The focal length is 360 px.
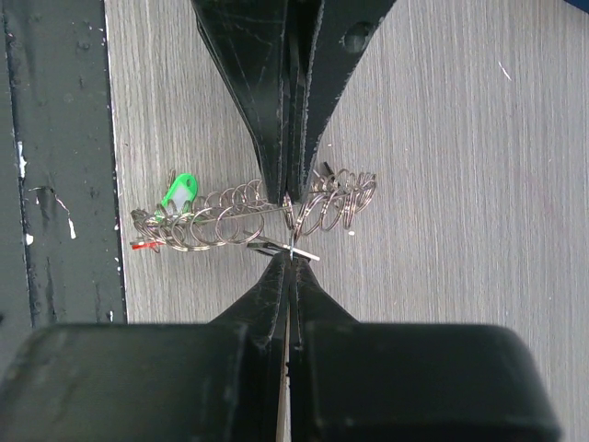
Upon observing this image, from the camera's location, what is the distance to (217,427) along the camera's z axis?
0.033 meters

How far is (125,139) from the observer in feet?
0.868

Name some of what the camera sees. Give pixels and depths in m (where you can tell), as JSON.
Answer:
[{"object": "keyring", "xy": [222, 226]}, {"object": "green key", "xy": [179, 192], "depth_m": 0.272}]

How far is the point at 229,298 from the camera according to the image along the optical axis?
11.52 inches

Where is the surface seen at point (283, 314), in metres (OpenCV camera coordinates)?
(-0.003, 0.022, 0.085)

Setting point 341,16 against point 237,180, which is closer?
point 341,16

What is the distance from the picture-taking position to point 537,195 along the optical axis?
38.8 centimetres

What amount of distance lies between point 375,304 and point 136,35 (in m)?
0.296

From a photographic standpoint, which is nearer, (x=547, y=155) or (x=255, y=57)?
(x=255, y=57)

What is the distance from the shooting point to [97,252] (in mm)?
262

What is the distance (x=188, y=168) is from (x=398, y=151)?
0.188 metres

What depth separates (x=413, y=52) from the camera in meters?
0.335

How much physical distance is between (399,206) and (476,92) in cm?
14.4

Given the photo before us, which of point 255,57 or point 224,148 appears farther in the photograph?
point 224,148

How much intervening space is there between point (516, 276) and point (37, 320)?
17.33 inches

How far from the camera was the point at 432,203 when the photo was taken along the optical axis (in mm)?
347

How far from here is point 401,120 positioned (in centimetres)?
33.4

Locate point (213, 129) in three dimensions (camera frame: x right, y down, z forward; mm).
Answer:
(-65, -72, 283)
